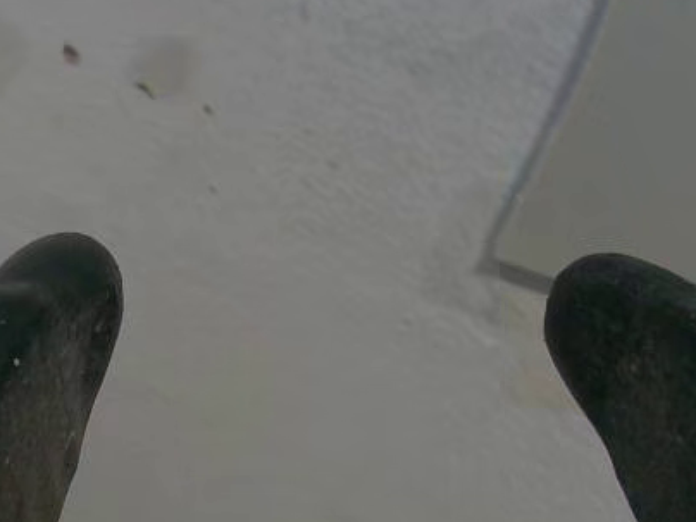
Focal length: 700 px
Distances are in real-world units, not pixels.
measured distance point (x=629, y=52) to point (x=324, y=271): 5in
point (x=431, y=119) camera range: 10in
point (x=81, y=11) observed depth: 10in
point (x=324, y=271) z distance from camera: 11in
